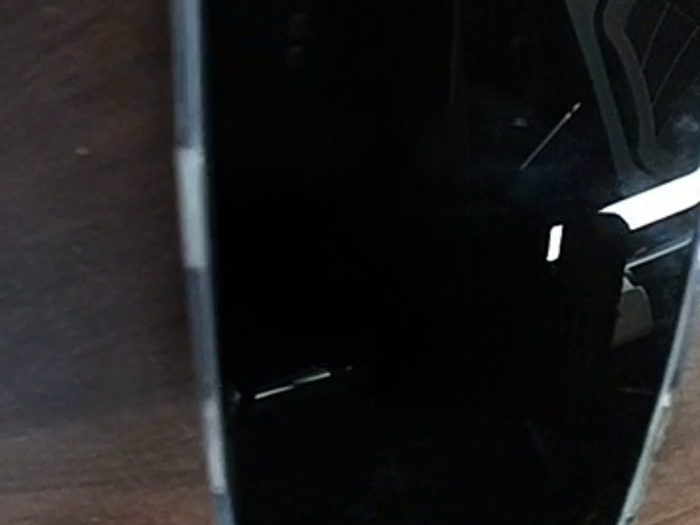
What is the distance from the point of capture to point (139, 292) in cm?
10.5

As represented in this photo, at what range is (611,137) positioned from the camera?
0.271 feet

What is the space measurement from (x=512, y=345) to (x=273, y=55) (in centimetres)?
5.4

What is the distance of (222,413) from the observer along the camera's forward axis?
0.331ft

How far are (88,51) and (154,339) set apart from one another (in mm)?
49

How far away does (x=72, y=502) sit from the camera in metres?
0.126

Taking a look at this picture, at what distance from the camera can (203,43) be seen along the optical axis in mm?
81

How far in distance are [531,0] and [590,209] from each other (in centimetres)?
3.0

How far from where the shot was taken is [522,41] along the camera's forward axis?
0.261 ft

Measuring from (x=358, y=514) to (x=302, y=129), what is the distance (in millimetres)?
66

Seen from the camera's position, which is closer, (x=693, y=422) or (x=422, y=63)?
(x=422, y=63)

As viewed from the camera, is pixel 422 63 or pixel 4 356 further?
pixel 4 356

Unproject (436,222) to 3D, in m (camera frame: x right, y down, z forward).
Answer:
(0.012, -0.005, 0.090)

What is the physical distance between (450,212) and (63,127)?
0.060 m

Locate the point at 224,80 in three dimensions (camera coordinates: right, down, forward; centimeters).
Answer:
(-1.7, -2.4, 8.4)

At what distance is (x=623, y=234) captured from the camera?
8.8 cm

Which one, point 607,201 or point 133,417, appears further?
point 133,417

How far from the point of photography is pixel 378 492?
0.351 ft

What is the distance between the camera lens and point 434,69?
0.082 meters

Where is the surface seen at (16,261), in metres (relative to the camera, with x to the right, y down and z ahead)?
(-0.058, 0.000, 0.104)

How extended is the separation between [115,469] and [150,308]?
0.131ft
